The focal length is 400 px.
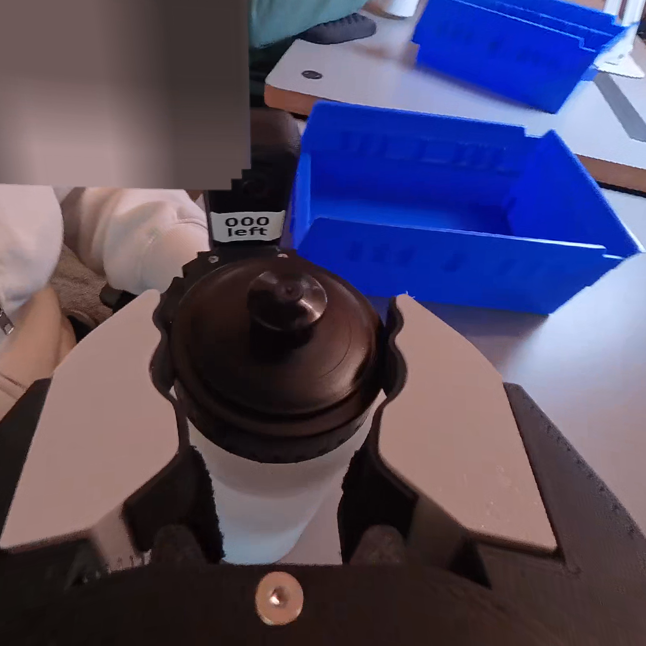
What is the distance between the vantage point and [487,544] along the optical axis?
0.064 metres

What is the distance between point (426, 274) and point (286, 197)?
22.4 cm

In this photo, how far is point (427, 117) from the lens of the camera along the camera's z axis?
0.478 m

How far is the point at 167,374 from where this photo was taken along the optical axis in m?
0.101

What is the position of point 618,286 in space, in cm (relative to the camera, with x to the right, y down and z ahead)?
(33.2, -4.4, 50.9)

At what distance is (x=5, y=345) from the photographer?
0.284 m

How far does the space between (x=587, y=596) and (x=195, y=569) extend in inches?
2.06

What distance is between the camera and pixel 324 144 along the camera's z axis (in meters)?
0.493

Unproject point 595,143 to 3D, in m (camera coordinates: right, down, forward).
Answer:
(0.401, -0.273, 0.659)

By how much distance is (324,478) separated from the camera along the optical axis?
0.132 m

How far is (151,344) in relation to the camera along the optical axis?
9.5 cm

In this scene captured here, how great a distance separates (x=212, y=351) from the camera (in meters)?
0.107

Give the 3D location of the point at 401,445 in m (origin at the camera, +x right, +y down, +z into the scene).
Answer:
(0.014, 0.023, 0.077)

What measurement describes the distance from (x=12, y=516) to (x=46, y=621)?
0.068ft

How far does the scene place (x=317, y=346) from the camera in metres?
0.112
